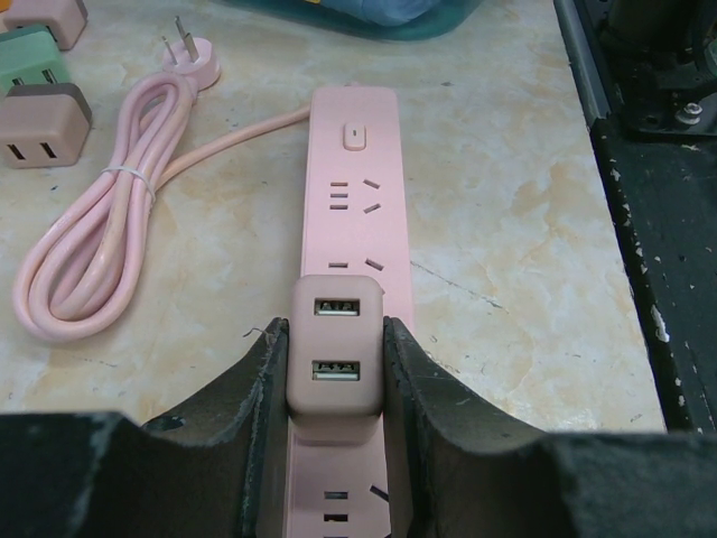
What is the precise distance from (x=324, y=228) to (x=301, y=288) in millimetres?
72

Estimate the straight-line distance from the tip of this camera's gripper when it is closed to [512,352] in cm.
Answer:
10.0

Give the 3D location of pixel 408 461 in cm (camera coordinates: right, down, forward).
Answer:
(0.8, 3.2, 8.1)

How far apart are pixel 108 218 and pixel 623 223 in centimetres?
26.3

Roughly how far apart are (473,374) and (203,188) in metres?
0.172

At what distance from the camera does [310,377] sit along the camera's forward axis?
123 millimetres

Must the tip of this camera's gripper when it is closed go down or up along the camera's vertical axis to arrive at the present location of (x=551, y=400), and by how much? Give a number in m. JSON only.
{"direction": "down", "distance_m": 0.035}

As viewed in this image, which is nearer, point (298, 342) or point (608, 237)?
point (298, 342)

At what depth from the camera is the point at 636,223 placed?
0.257 meters

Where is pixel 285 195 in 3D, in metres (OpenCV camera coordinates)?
(-0.041, -0.040, 0.264)

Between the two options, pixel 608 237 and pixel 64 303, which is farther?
pixel 608 237

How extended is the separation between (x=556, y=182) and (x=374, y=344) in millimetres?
193

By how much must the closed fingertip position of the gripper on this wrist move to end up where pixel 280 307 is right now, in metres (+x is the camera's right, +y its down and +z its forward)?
(-0.030, -0.001, 0.074)

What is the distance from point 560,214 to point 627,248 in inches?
1.43

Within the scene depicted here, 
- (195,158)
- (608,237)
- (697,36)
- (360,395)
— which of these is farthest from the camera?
(697,36)

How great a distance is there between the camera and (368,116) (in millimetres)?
239

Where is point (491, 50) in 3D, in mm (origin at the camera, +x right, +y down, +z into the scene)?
(94, -156, 349)

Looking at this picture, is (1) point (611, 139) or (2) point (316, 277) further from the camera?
(1) point (611, 139)

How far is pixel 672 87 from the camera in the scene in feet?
0.958

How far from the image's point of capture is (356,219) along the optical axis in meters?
0.206

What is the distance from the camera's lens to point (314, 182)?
0.217 meters

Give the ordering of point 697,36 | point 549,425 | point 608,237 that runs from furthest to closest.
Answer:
point 697,36
point 608,237
point 549,425

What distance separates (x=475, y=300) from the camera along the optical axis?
229 millimetres

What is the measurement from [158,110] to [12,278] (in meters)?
0.121

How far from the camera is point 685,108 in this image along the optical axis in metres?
0.289

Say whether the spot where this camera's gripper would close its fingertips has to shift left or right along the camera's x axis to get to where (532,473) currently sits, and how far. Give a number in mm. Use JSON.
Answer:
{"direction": "right", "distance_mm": 21}

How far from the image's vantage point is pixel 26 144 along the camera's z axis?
0.256m
